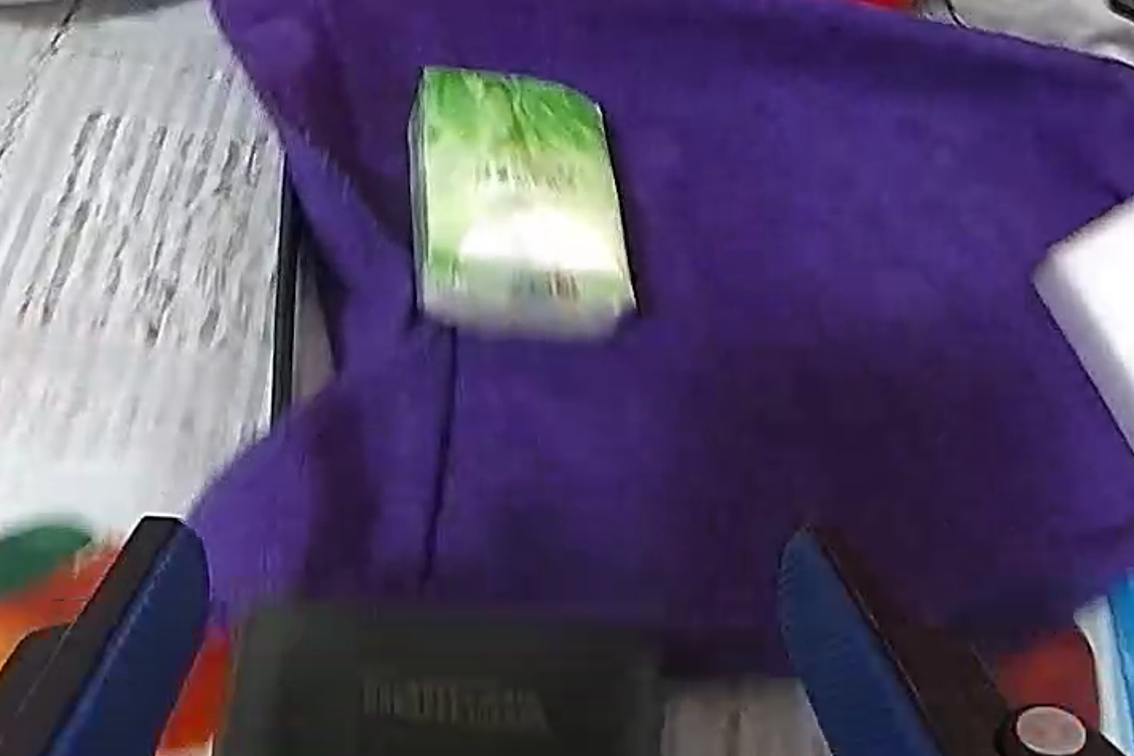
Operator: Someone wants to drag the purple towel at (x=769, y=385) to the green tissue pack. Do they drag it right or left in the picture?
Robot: Left.
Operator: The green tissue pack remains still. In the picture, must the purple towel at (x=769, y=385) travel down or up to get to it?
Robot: Up.
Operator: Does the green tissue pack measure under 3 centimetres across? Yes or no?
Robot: No.
